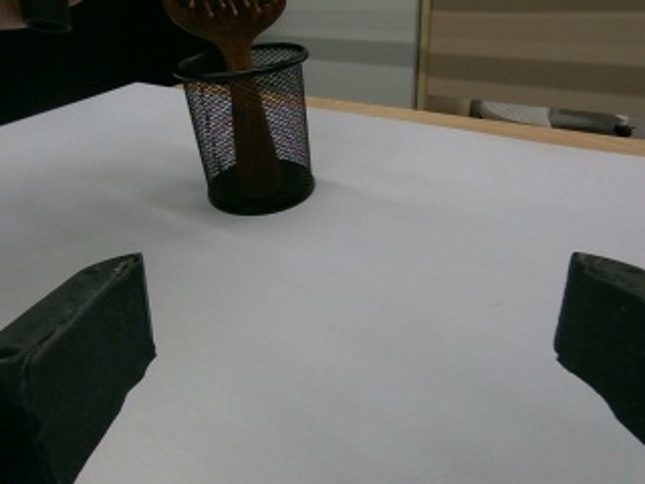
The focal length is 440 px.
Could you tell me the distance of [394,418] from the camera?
17.4cm

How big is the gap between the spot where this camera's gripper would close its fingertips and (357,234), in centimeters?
17.2

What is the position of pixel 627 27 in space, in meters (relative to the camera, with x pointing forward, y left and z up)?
(1.116, -0.773, 0.544)

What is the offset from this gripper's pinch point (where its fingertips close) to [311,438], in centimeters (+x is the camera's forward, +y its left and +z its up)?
(5.6, 1.1, -6.9)

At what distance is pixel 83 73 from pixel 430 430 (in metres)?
1.14

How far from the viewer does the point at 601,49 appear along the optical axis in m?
1.17

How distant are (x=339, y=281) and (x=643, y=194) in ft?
0.73

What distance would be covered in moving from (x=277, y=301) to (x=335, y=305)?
0.103ft

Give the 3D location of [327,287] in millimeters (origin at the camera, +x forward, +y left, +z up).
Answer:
(242, -3, -25)

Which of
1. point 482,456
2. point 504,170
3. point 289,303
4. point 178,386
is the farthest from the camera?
point 504,170

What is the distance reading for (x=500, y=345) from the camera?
0.20 metres

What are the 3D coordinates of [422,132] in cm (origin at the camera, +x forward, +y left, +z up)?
(42.4, -9.6, 10.6)

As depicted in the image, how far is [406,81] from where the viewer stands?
4.840ft

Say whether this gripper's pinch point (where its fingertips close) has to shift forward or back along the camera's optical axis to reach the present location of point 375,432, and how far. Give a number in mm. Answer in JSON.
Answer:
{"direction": "forward", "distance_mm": 56}

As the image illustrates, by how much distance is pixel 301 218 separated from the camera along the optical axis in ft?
1.00

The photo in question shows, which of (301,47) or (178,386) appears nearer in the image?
(178,386)

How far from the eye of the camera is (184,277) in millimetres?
257

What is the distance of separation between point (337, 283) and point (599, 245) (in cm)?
15.5

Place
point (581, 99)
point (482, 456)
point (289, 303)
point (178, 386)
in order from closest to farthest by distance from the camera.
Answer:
point (482, 456)
point (178, 386)
point (289, 303)
point (581, 99)

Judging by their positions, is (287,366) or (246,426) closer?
(246,426)

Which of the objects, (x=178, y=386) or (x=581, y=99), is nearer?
(x=178, y=386)

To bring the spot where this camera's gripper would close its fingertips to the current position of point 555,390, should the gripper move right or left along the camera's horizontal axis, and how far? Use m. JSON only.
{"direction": "right", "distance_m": 0.088}

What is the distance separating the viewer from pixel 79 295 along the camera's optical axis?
67mm

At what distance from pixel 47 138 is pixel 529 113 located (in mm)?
1810

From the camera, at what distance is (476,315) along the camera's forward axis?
217 mm

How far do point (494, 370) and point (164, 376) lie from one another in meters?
0.15

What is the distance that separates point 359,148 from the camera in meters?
0.40
